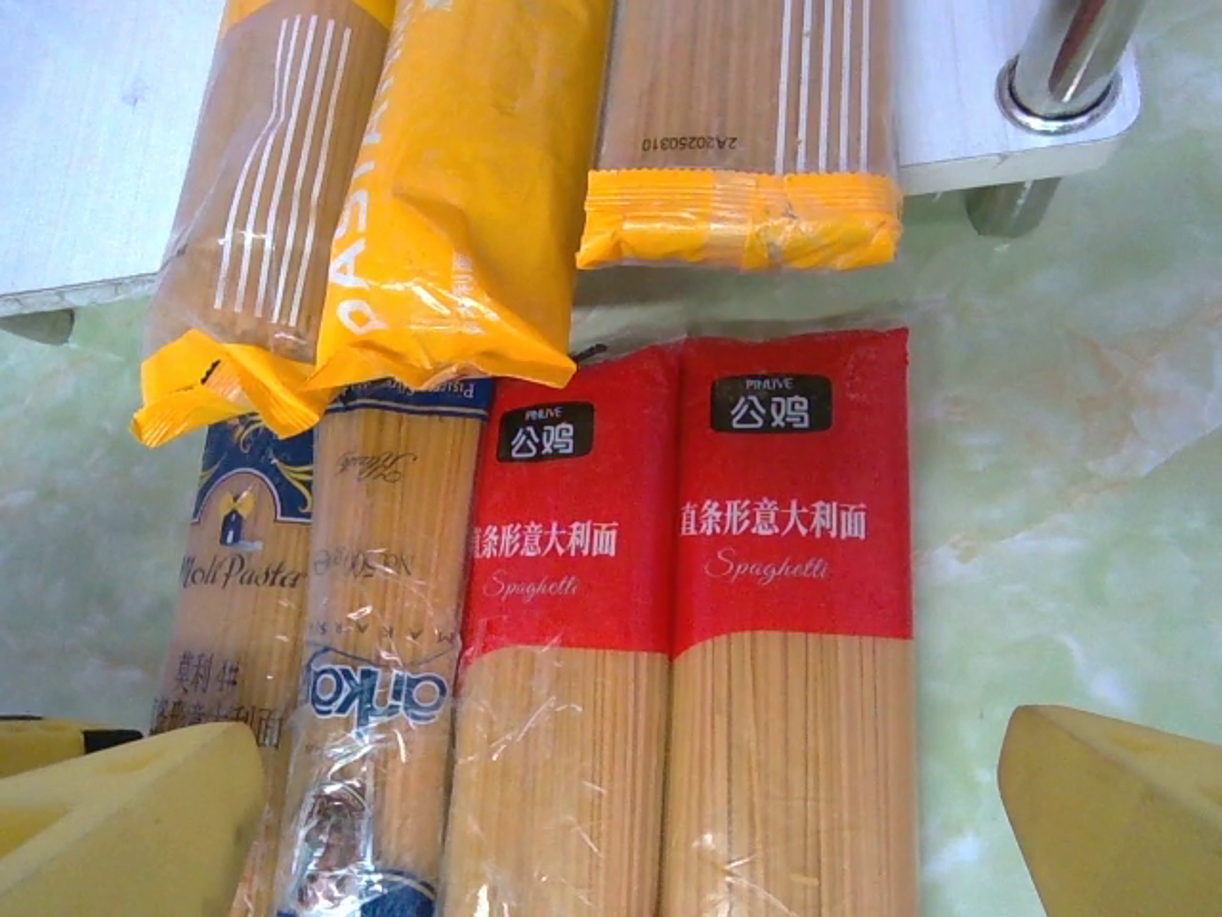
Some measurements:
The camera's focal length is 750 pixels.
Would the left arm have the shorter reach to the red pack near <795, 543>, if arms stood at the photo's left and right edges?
no

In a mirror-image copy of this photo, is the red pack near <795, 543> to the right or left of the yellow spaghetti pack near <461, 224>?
left

